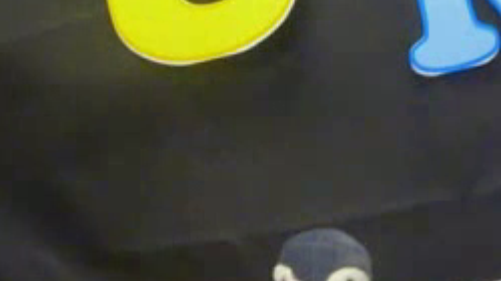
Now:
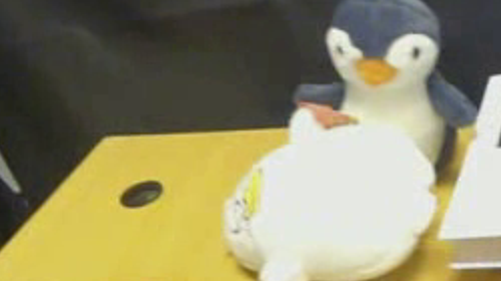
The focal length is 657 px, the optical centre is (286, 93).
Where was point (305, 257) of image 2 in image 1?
out of view
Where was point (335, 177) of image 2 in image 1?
out of view
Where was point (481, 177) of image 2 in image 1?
out of view
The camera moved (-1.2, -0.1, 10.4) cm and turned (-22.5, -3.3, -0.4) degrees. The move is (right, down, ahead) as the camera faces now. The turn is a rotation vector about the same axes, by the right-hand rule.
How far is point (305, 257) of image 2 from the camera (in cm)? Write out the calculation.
Same point in image 1: out of view, so can't triangulate
Depth ≈ 50.9 cm
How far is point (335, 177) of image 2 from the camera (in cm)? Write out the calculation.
Same point in image 1: out of view, so can't triangulate
Depth ≈ 52.3 cm
